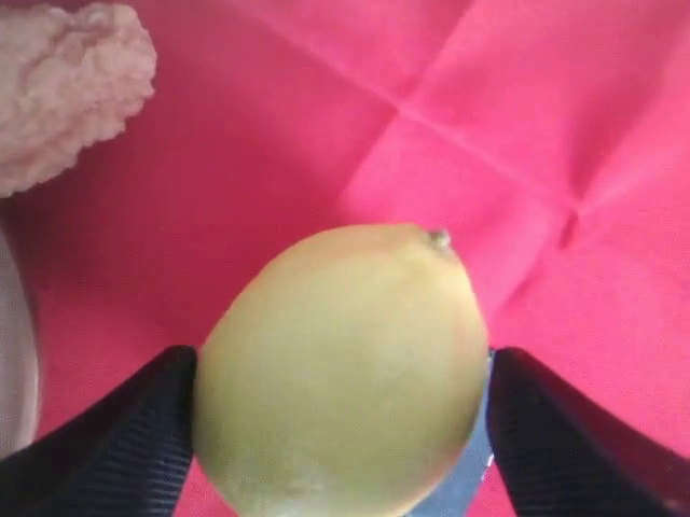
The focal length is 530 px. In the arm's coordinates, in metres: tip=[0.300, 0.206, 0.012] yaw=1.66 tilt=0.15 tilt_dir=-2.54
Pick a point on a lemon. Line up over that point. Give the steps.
Lemon: pixel (345, 367)
Spot straight below the gripper: (349, 387)
Gap right in the picture ~ -0.001 m
Gap up in the picture ~ 0.015 m
Picture right, in the arm's axes = (cos(yaw), sin(yaw)) = (cos(1.66), sin(1.66)) = (-0.089, 0.996)
Picture up, in the arm's axes = (-sin(yaw), cos(yaw)) = (-0.996, -0.089)
Move = gap right * picture right + gap up * picture up = -0.001 * (-0.089, 0.996) + 0.015 * (-0.996, -0.089) = (-0.015, -0.002) m
New position = tip + move = (0.300, 0.206) + (-0.015, -0.002) = (0.285, 0.204) m
Distance to move = sqrt((-0.015)**2 + (-0.002)**2) = 0.015 m
Lined up before moving (within 0.02 m)? 0.015 < 0.02, so yes
